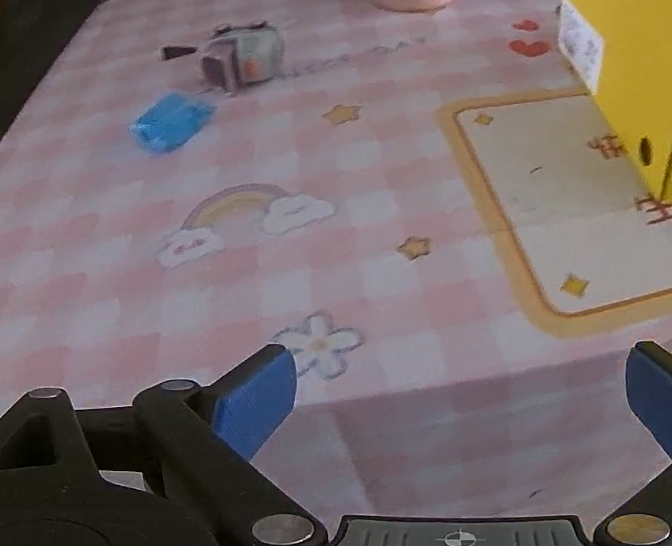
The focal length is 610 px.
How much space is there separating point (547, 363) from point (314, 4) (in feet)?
1.48

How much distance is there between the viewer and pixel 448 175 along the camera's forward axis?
1.150 ft

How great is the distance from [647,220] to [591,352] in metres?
0.10

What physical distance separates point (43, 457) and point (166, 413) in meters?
0.02

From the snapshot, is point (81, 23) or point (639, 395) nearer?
point (639, 395)

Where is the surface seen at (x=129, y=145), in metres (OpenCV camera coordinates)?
(-0.153, -0.088, 0.418)

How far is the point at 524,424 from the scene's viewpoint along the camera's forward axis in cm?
27.9

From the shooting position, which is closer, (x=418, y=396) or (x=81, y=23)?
(x=418, y=396)

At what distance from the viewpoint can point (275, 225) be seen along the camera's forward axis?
1.111ft

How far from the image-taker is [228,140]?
1.325ft

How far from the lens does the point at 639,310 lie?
0.864 ft

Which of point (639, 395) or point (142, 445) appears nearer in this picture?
point (142, 445)

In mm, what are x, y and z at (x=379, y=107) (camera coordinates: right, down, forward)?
(28, -115, 412)

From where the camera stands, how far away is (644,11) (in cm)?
28.9

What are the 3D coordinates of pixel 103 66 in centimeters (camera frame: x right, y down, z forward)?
(-22.9, -18.6, 52.6)

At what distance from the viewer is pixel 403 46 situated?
47.8 centimetres

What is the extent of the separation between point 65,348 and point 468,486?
0.23 metres

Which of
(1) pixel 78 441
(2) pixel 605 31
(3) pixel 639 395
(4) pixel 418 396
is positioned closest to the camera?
(1) pixel 78 441

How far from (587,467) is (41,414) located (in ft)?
1.03

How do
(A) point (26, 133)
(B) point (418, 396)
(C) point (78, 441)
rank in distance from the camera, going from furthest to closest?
(A) point (26, 133), (B) point (418, 396), (C) point (78, 441)

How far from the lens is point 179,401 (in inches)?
3.82

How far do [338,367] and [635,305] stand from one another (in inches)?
5.66

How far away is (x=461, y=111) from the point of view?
0.40 metres
